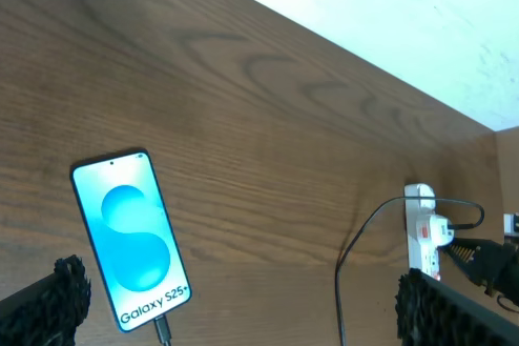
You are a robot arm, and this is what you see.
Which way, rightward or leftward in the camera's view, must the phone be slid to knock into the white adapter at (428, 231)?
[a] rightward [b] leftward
[a] rightward
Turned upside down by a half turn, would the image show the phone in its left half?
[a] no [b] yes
[a] no
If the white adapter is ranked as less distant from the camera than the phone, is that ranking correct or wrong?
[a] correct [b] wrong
[b] wrong
